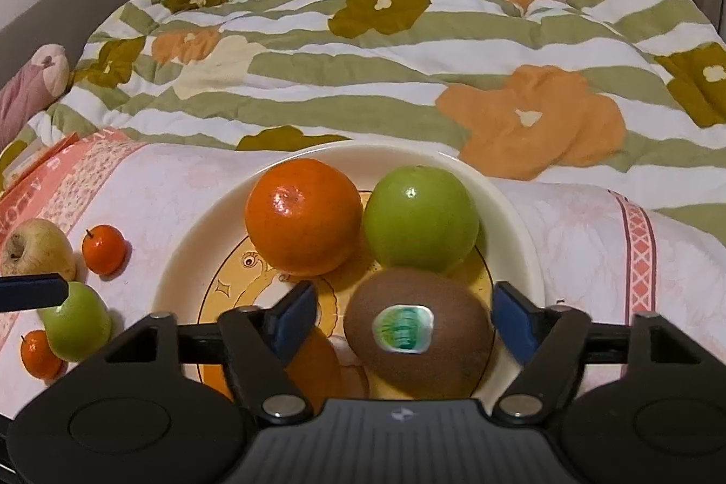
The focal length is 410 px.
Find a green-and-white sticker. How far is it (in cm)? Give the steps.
Position in the image: (418, 333)
Edges: (371, 328), (432, 330)
Size in pixels = √((432 − 371)² + (330 − 328)²) = 61 px
True size ≈ 2.0 cm
Distance = focal length × true size ÷ size in pixels = 410 × 2.0 ÷ 61 = 13.4 cm
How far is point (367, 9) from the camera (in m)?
0.833
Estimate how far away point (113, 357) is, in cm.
6.3
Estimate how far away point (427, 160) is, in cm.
22.3
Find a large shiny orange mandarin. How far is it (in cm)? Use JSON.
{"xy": [303, 222], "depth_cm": 18.9}
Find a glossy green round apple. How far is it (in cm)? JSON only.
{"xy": [421, 217], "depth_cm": 17.5}
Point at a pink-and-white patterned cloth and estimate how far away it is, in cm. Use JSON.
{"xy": [583, 240], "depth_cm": 20.3}
